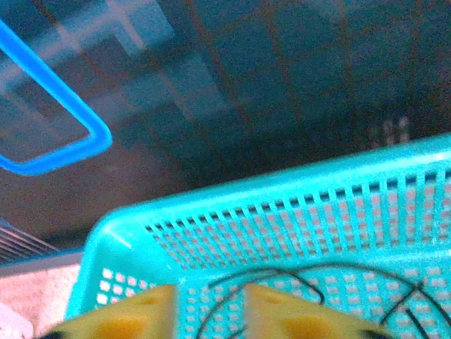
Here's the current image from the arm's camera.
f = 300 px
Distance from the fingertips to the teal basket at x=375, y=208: 17.0cm.
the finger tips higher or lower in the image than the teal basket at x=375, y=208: Lower.
